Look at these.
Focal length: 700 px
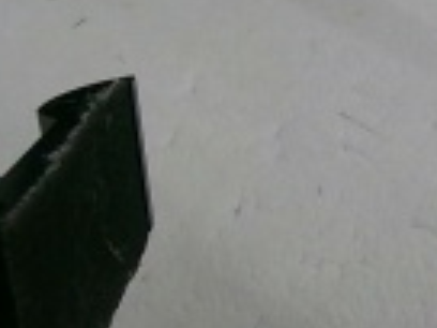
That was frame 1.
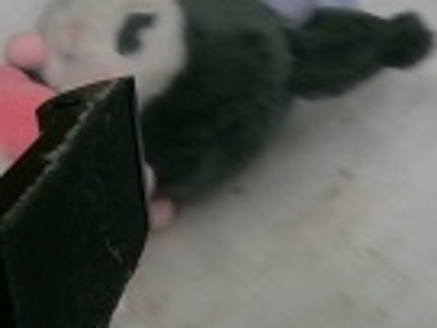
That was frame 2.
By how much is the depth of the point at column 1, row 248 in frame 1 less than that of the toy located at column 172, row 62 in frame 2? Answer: 83 mm
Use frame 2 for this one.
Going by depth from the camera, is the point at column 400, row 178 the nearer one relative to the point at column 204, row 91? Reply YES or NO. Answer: NO
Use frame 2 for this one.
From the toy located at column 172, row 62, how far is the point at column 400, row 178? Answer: Approximately 72 mm
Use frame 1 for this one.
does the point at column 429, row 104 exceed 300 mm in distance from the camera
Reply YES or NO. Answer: NO
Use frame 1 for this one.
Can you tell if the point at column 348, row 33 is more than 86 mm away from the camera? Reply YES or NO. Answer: YES
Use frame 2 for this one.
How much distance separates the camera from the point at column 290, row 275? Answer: Approximately 176 mm
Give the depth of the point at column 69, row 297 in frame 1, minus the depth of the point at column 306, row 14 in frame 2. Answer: -90 mm
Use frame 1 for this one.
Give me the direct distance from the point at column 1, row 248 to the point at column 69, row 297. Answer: Approximately 15 mm
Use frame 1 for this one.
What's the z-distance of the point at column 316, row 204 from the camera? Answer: Approximately 178 mm
